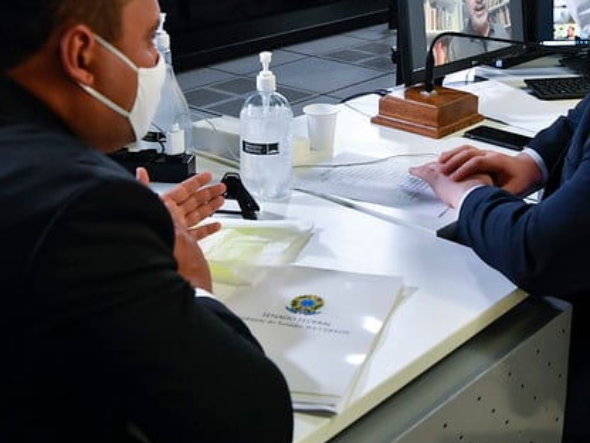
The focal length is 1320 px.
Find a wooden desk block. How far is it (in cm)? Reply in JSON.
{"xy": [429, 111], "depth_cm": 236.7}
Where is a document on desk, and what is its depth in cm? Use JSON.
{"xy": [316, 327], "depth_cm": 171.3}
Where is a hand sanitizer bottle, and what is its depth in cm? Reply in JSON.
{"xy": [267, 138], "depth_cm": 205.6}
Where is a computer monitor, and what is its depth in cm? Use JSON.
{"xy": [455, 4], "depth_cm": 251.9}
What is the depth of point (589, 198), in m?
1.753
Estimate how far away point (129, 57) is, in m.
1.511
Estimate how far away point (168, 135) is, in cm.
210.0
